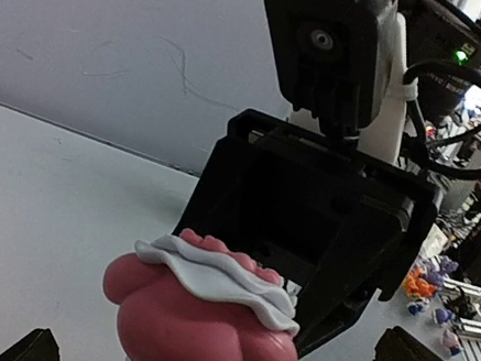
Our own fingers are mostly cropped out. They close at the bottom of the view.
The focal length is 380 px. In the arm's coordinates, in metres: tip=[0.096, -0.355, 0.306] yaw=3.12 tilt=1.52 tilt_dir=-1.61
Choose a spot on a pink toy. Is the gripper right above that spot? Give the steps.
Pink toy: at (205, 324)
Where the gripper would land: (217, 357)
Error right in the image ≈ -0.010 m
Error up in the image ≈ -0.004 m
Image right, in the arm's axes = (cos(yaw), sin(yaw)) = (cos(3.12), sin(3.12)) = (-1.000, 0.022)
Image up, in the arm's axes = (-sin(yaw), cos(yaw)) = (-0.022, -1.000)
Move = error right × image right + error up × image up = -0.010 × (-1.000, 0.022) + (-0.004) × (-0.022, -1.000) = (0.010, 0.004) m
New position = tip + move = (0.096, -0.355) + (0.010, 0.004) = (0.106, -0.351) m
Length of the move = √(0.010² + 0.004²) = 0.011 m
Lined up (within 0.02 m)? 0.011 < 0.02, so yes
